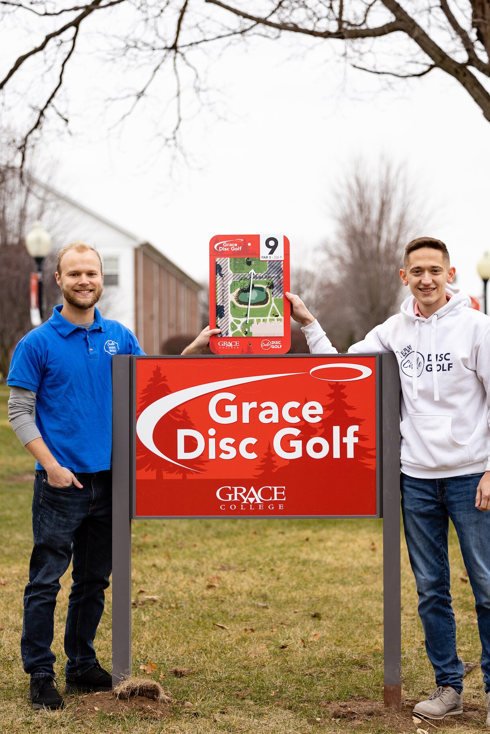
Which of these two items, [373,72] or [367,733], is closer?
[367,733]

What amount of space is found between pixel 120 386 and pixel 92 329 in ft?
1.02

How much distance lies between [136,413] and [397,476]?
4.23 feet

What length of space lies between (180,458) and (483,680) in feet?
6.11

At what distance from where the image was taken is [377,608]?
256 inches

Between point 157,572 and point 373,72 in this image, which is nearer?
point 157,572

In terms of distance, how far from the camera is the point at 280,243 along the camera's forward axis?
14.6ft

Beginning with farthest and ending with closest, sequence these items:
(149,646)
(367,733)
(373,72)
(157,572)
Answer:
(373,72)
(157,572)
(149,646)
(367,733)

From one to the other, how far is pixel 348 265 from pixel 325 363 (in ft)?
138

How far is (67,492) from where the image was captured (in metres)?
4.46

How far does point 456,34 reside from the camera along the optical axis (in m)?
11.2

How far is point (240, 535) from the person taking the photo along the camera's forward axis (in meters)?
9.57

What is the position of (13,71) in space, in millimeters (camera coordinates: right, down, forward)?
(-2854, -3645, 11480)

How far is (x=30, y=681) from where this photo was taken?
14.9ft

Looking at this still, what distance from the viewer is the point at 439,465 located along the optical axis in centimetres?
422

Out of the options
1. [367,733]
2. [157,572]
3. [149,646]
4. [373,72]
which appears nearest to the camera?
[367,733]

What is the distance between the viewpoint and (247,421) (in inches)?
179

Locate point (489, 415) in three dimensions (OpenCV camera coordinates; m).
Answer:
(1.08, 0.22, 4.16)

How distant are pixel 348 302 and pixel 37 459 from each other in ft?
144

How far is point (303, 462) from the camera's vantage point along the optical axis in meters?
4.55

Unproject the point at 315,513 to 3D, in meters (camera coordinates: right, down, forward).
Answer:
(0.34, 0.70, 4.54)

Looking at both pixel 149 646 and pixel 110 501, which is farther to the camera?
pixel 149 646

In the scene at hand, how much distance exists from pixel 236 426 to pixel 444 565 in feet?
3.82
